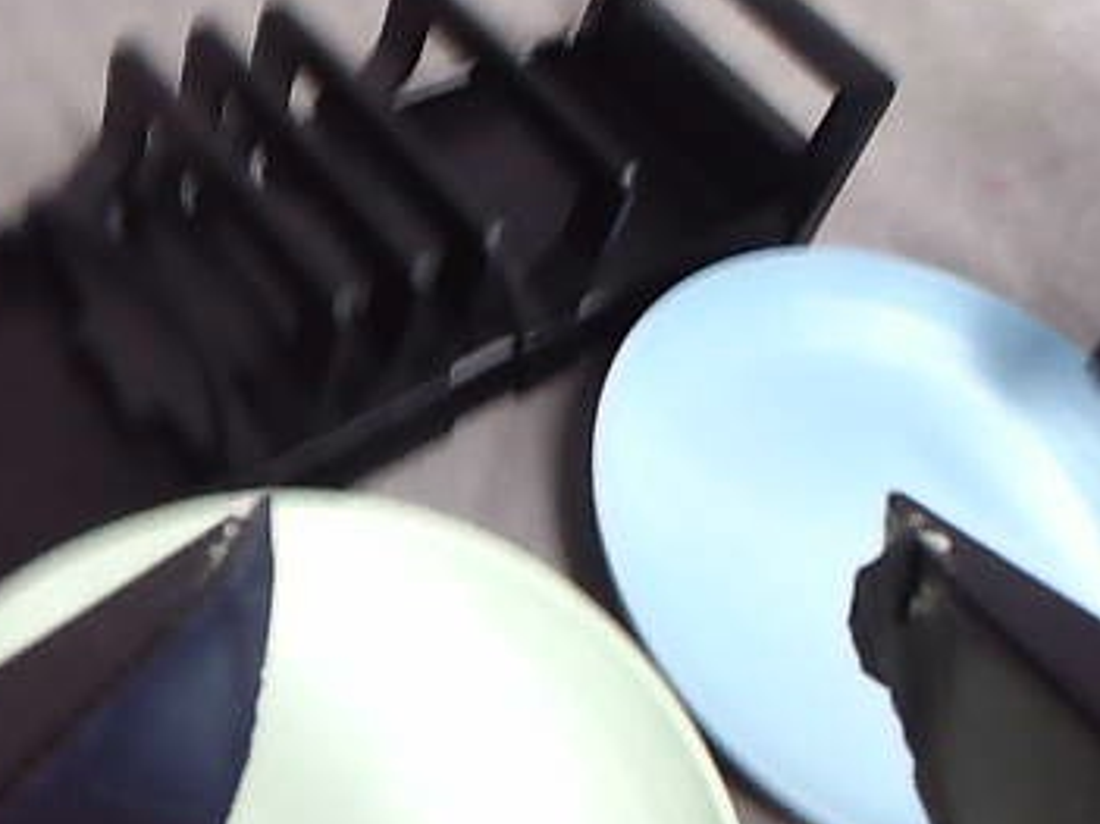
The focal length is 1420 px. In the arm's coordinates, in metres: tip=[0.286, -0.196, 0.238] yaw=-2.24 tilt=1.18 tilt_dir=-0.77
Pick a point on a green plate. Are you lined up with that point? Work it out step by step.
Green plate: at (402, 756)
Going straight down, the gripper lands: below the image
Gap right in the image ≈ 0.007 m
Gap up in the image ≈ 0.090 m
Image right, in the arm's axes = (cos(yaw), sin(yaw)) = (cos(-2.24), sin(-2.24)) = (-0.620, -0.784)
Image up, in the arm's axes = (-sin(yaw), cos(yaw)) = (0.784, -0.620)
Move = gap right × image right + gap up × image up = 0.007 × (-0.620, -0.784) + 0.090 × (0.784, -0.620) = (0.066, -0.061) m
Target = tip + move = (0.286, -0.196) + (0.066, -0.061) = (0.352, -0.257) m
Distance to move = √(0.066² + (-0.061)²) = 0.090 m
Lined up (within 0.02 m)? 0.090 ≥ 0.02, so no
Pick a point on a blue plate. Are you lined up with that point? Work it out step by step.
Blue plate: at (806, 477)
Going straight down, the gripper lands: below the image
Gap right in the image ≈ 0.123 m
Gap up in the image ≈ 0.191 m
Image right, in the arm's axes = (cos(yaw), sin(yaw)) = (cos(-2.24), sin(-2.24)) = (-0.620, -0.784)
Image up, in the arm's axes = (-sin(yaw), cos(yaw)) = (0.784, -0.620)
Move = gap right × image right + gap up × image up = 0.123 × (-0.620, -0.784) + 0.191 × (0.784, -0.620) = (0.073, -0.215) m
Target = tip + move = (0.286, -0.196) + (0.073, -0.215) = (0.359, -0.411) m
Distance to move = √(0.073² + (-0.215)²) = 0.227 m
Lined up (within 0.02 m)? 0.227 ≥ 0.02, so no
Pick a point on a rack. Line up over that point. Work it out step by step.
Rack: at (336, 224)
Going straight down, the gripper lands: below the image
Gap right in the image ≈ -0.029 m
Gap up in the image ≈ 0.196 m
Image right, in the arm's axes = (cos(yaw), sin(yaw)) = (cos(-2.24), sin(-2.24)) = (-0.620, -0.784)
Image up, in the arm's axes = (-sin(yaw), cos(yaw)) = (0.784, -0.620)
Move = gap right × image right + gap up × image up = -0.029 × (-0.620, -0.784) + 0.196 × (0.784, -0.620) = (0.172, -0.099) m
Target = tip + move = (0.286, -0.196) + (0.172, -0.099) = (0.458, -0.295) m
Distance to move = √(0.172² + (-0.099)²) = 0.198 m
Lined up already (within 0.02 m)? 0.198 ≥ 0.02, so no
